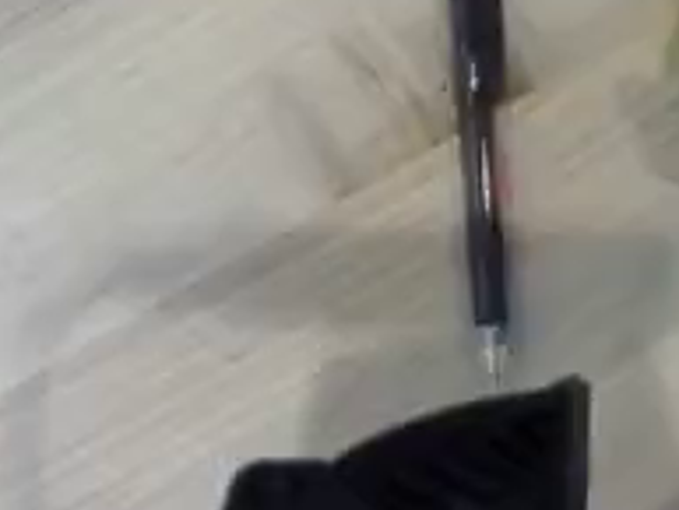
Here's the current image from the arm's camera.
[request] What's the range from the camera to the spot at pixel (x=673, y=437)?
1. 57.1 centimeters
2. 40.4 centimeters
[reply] 2. 40.4 centimeters
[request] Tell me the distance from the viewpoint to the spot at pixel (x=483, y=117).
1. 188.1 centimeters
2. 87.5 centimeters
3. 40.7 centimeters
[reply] 3. 40.7 centimeters
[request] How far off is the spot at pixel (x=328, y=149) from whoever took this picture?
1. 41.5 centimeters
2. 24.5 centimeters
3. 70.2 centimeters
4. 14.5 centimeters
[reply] 1. 41.5 centimeters
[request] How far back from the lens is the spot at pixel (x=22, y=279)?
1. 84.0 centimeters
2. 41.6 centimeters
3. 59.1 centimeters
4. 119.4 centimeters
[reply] 2. 41.6 centimeters
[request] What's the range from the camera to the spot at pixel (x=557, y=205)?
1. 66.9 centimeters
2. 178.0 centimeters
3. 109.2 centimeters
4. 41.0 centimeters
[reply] 4. 41.0 centimeters
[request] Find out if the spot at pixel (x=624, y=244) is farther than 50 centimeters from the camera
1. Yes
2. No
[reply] 2. No
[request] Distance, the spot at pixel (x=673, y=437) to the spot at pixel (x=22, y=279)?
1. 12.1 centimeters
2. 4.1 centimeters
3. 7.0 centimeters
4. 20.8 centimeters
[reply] 4. 20.8 centimeters
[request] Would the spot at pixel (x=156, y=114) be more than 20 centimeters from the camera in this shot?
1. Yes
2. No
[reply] 1. Yes
